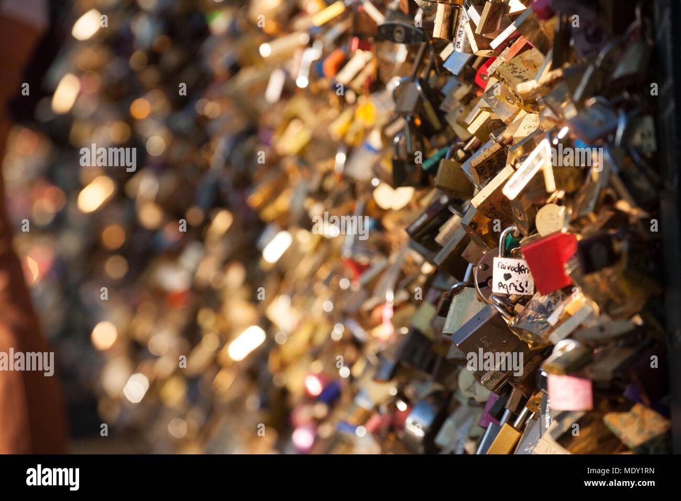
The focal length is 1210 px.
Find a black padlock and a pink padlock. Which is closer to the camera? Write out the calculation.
Black padlock: pixel (401, 33), depth ≈ 117.0 cm
Pink padlock: pixel (570, 392), depth ≈ 90.9 cm
Compare the depths: 90.9 < 117.0
Answer: pink padlock
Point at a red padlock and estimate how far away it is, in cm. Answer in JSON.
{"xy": [550, 260], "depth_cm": 93.9}
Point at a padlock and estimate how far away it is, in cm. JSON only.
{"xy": [408, 86], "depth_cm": 116.9}
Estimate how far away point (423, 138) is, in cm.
118.4
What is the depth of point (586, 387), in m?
0.906
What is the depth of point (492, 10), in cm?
102.5
